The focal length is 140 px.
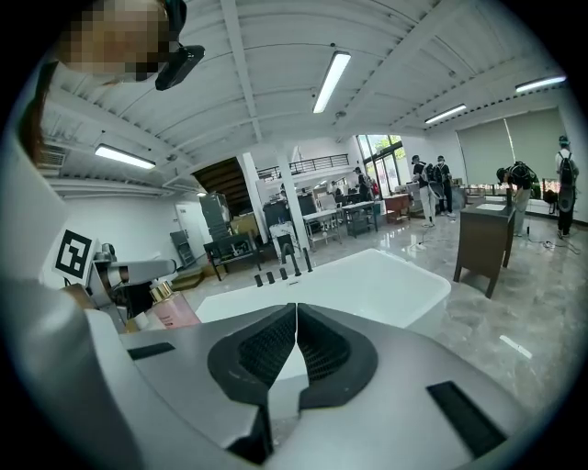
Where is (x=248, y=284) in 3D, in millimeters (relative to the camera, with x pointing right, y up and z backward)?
(-891, -900, -2387)

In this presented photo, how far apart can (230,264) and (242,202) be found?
1.960m

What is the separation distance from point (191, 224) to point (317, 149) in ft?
19.161

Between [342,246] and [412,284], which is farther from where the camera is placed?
[342,246]

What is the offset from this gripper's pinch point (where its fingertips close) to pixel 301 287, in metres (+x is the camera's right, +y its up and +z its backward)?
(0.040, -0.320, -0.837)

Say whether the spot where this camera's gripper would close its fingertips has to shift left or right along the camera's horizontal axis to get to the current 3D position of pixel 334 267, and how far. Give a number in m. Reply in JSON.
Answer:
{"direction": "right", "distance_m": 0.298}

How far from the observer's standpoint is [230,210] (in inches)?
159.76

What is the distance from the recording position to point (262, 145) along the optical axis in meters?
2.823

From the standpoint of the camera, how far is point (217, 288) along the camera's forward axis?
96.49 inches

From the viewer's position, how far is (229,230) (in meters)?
3.063

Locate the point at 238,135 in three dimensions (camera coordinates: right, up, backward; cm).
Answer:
(-127.0, 216.1, -248.8)

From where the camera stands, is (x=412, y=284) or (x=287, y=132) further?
(x=287, y=132)

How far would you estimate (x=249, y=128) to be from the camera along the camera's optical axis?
2.363 metres

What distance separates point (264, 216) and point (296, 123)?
238.9 cm

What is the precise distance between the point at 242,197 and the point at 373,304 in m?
4.234

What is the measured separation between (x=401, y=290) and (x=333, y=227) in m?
3.086

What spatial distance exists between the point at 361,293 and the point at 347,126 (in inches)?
157.75

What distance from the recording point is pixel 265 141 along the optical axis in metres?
2.796

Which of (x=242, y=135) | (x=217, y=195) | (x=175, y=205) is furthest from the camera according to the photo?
(x=175, y=205)

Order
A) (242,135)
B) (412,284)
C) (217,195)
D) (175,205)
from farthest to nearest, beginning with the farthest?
1. (175,205)
2. (217,195)
3. (242,135)
4. (412,284)

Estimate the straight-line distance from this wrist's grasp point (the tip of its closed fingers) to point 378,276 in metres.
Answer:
0.960

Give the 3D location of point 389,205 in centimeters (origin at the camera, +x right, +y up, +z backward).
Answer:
(262.9, 85.9, -350.3)

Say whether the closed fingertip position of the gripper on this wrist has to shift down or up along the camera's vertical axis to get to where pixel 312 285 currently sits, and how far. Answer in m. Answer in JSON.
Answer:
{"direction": "down", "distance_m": 0.307}

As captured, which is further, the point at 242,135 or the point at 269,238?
the point at 269,238

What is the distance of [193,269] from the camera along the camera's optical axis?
322.4 cm

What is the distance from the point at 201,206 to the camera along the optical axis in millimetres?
3056

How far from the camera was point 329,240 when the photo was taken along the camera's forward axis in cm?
353.9
